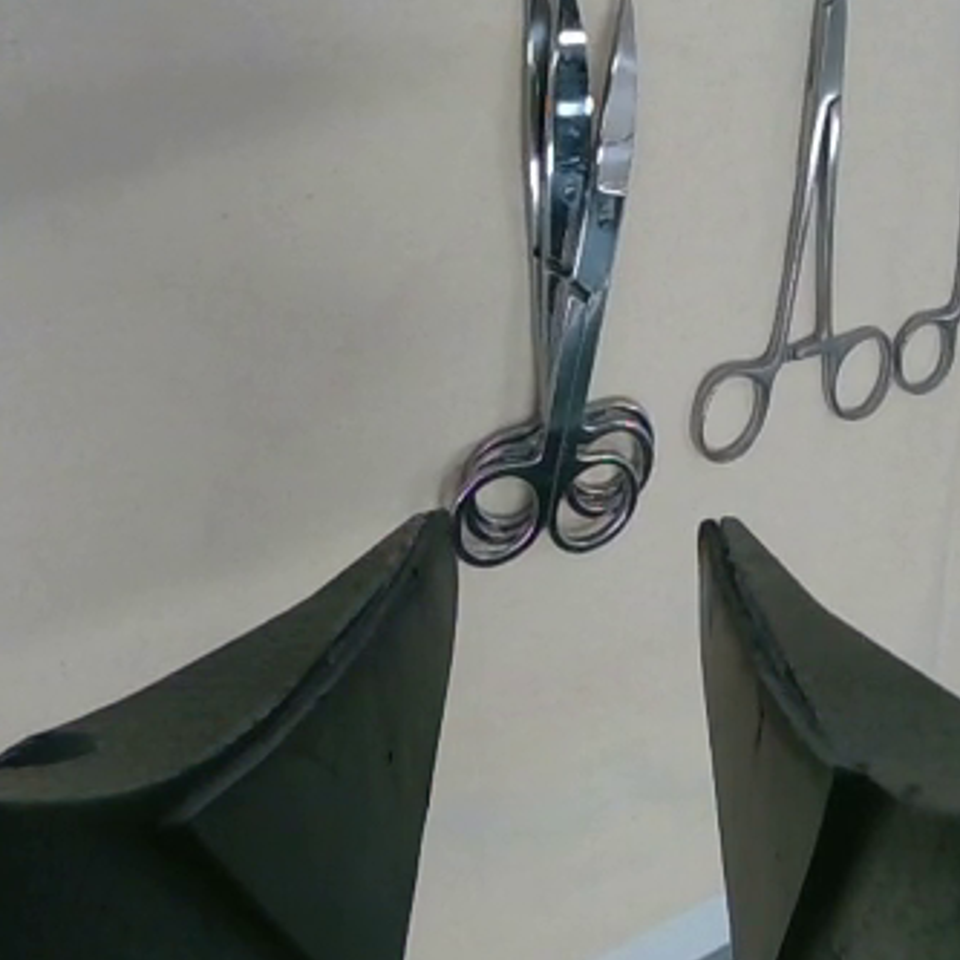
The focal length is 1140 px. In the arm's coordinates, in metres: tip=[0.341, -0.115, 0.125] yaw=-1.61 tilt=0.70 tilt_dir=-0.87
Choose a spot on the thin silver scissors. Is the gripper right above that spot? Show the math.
Thin silver scissors: at (572, 465)
Going straight down, the gripper lands at: (324, 297)
Gap right in the picture ≈ 0.056 m
Gap up in the picture ≈ -0.052 m
Picture right, in the arm's axes = (cos(yaw), sin(yaw)) = (cos(-1.61), sin(-1.61)) = (-0.039, -0.999)
Picture up, in the arm's axes = (-sin(yaw), cos(yaw)) = (0.999, -0.039)
Move = gap right · picture right + gap up · picture up = 0.056 · (-0.039, -0.999) + (-0.052) · (0.999, -0.039) = (-0.054, -0.054) m
Goal = tip + move = (0.341, -0.115) + (-0.054, -0.054) = (0.287, -0.169) m
Distance to move = √((-0.054)² + (-0.054)²) = 0.076 m
Lined up (within 0.02 m)? 0.076 ≥ 0.02, so no
